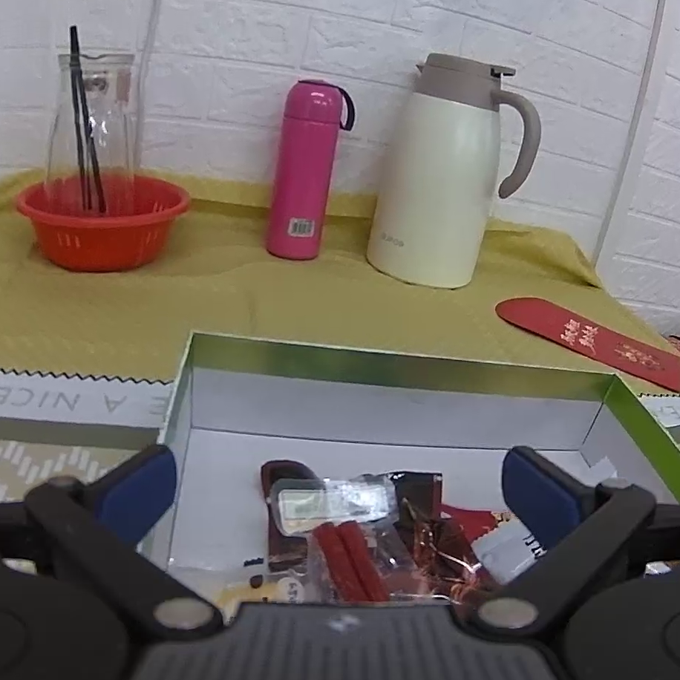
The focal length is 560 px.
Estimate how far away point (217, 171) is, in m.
0.641
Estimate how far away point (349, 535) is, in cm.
23.8
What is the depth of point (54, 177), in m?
0.477
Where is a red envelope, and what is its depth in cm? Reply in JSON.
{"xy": [592, 344], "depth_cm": 55.8}
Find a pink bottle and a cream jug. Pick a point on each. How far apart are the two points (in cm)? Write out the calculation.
Pink bottle: pixel (306, 174), depth ≈ 58.9 cm
Cream jug: pixel (443, 181), depth ≈ 58.2 cm
Gap in the image plane ≈ 14.9 cm
Depth gap = 58.9 - 58.2 = 0.7 cm
Distance = sqrt(gap in the image plane^2 + depth gap^2) = sqrt(14.9^2 + 0.7^2) = 14.9 cm
